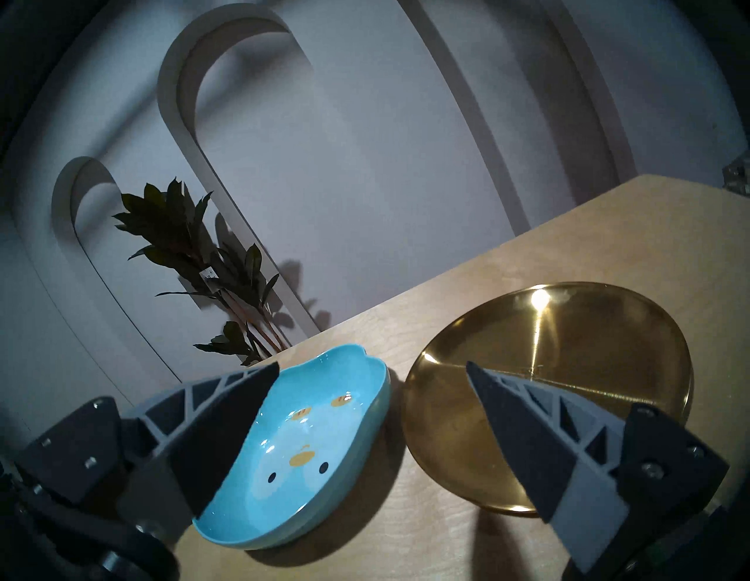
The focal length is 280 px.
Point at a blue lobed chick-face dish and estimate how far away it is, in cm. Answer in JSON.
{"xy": [308, 442], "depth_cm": 29.8}
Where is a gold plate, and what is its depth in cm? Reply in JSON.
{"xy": [600, 341], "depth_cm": 20.8}
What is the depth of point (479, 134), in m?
1.43
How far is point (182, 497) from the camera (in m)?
0.06
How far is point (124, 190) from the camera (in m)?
1.42
